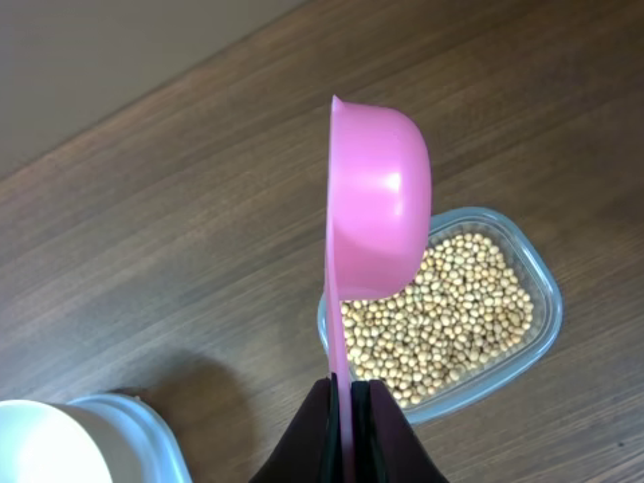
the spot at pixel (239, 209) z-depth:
42.3 centimeters
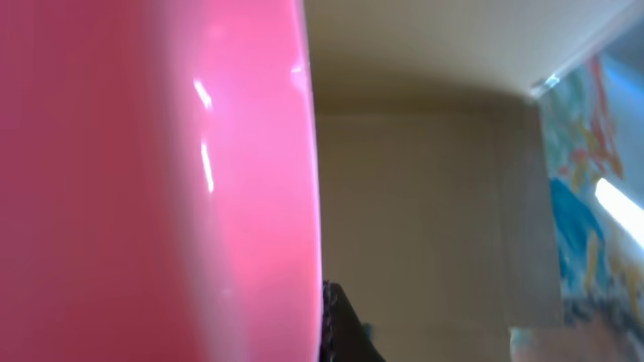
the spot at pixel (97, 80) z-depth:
5.9 centimeters
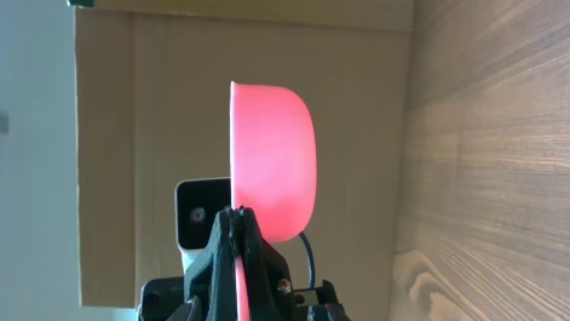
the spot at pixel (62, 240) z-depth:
223.5 centimeters
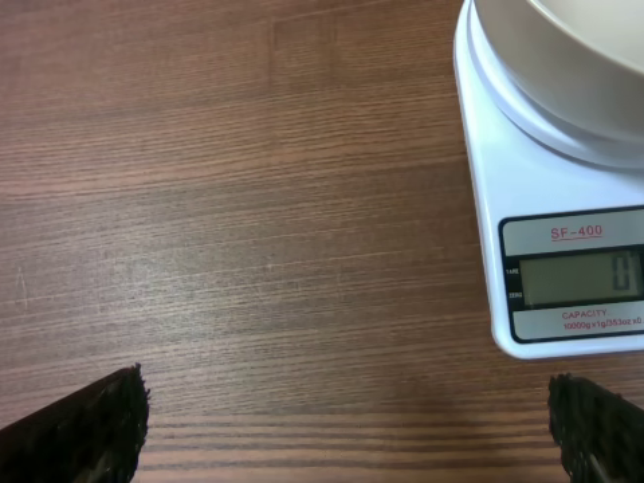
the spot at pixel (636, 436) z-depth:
6.7 centimeters
